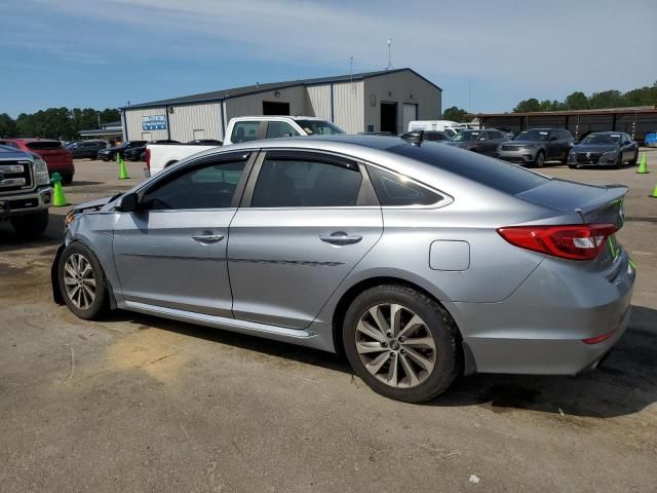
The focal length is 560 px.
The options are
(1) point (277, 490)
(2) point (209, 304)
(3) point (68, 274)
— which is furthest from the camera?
(3) point (68, 274)

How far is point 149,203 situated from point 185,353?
121cm

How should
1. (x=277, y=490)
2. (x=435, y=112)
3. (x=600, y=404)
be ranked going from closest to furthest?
(x=277, y=490), (x=600, y=404), (x=435, y=112)

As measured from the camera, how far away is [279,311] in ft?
12.3

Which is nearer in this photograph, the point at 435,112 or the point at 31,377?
the point at 31,377

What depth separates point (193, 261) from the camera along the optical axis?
13.4ft

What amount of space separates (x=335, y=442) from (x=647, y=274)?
15.3ft

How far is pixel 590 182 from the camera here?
16172 millimetres

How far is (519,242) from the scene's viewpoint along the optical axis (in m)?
2.95

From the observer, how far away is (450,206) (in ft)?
10.4

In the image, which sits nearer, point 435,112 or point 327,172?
point 327,172

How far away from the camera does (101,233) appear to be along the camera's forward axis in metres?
4.70

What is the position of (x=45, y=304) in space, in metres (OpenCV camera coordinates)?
(-2.80, 0.57, 5.55)

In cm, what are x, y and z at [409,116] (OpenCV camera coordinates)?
(668, -1076, 4650)

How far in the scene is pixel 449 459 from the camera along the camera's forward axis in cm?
284

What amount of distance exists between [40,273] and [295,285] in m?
4.57

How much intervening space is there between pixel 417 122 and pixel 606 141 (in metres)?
19.5

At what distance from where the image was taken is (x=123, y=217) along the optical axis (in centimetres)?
457

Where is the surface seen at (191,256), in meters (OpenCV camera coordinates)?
(-1.00, 0.07, 4.08)

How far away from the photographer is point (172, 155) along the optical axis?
12672mm

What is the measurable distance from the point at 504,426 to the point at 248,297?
71.9 inches

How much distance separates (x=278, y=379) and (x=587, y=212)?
2.18m

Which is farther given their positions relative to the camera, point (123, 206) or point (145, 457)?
point (123, 206)
